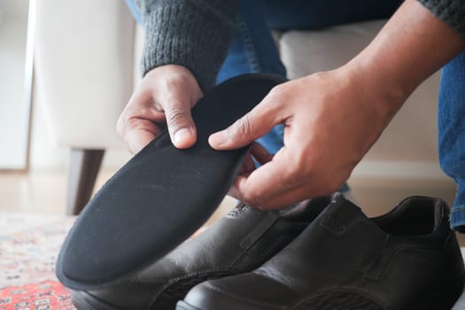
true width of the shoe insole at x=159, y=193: 81 mm
